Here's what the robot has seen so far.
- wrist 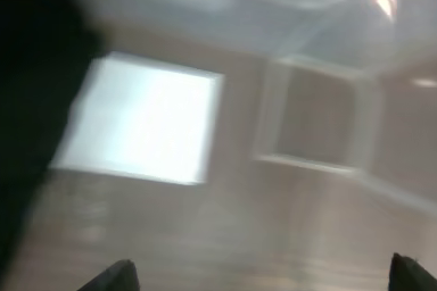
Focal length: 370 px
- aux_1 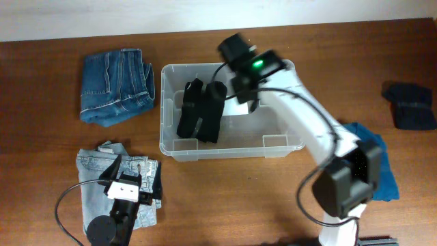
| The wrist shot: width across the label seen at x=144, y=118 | 0.089m |
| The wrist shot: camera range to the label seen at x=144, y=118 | 0.242m |
